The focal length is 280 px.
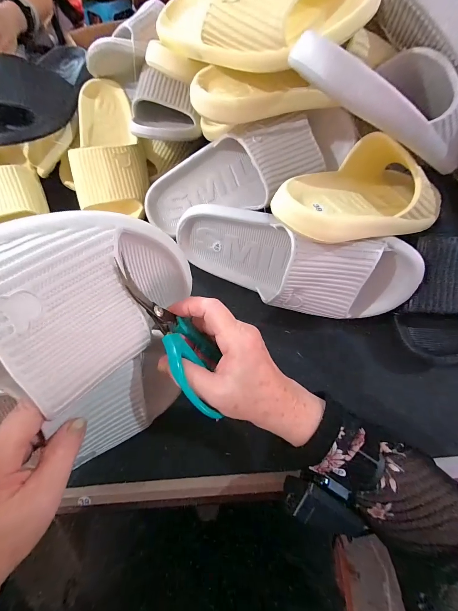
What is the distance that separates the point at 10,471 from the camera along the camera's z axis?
0.164 m

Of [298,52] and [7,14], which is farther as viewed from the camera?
[7,14]

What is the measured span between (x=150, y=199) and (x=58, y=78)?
0.268 meters

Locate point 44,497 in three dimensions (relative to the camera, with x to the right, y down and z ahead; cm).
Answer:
(-11.7, 12.2, 17.4)

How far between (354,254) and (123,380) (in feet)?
0.832

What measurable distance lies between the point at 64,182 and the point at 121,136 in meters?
0.130

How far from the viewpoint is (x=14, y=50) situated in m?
0.703

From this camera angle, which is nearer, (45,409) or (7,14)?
(45,409)

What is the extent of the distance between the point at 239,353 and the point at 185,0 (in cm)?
44.6

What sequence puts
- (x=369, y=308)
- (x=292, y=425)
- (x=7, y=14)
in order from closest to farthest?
1. (x=292, y=425)
2. (x=369, y=308)
3. (x=7, y=14)

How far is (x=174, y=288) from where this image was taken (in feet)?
0.827

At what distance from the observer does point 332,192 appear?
284mm

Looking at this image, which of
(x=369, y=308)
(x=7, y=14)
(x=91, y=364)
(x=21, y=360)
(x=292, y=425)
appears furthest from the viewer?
(x=7, y=14)

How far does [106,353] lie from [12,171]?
402 millimetres

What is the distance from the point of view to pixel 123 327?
0.210 meters

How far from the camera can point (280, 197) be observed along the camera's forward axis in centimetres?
25.1

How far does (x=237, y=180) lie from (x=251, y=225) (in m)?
0.085

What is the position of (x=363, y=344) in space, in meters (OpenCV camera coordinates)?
(0.170, 0.050, 0.348)

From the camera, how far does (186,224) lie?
0.361m

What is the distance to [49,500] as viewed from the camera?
0.177 metres

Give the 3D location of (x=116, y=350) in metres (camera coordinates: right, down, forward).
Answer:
(-0.085, 0.034, 0.207)

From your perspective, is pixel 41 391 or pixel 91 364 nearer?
pixel 41 391

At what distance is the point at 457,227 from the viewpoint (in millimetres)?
365
